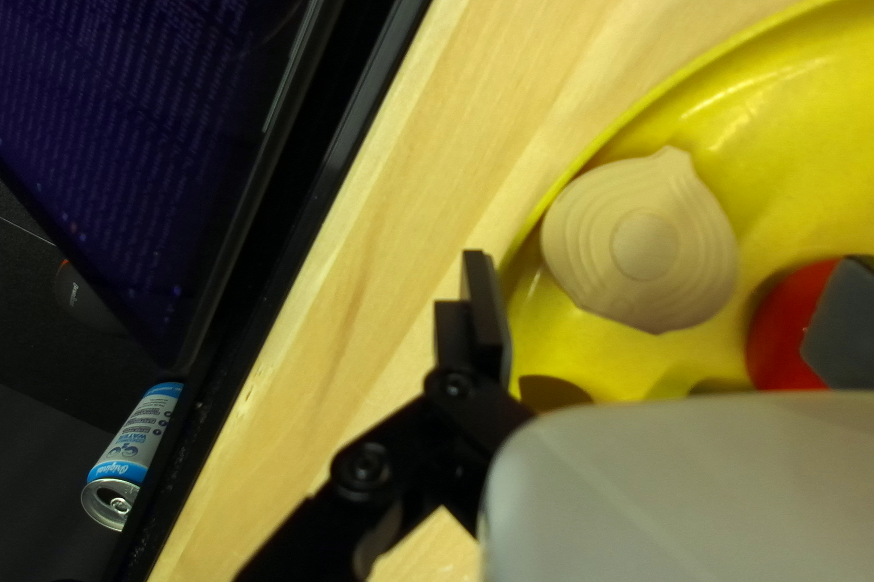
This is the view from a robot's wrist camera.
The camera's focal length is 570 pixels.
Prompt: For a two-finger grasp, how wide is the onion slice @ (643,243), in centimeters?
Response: 5.0 cm

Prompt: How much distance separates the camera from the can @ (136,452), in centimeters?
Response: 44.2 cm

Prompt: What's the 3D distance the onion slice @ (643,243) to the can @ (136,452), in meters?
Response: 0.418 m

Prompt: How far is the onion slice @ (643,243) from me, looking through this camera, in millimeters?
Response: 169 mm

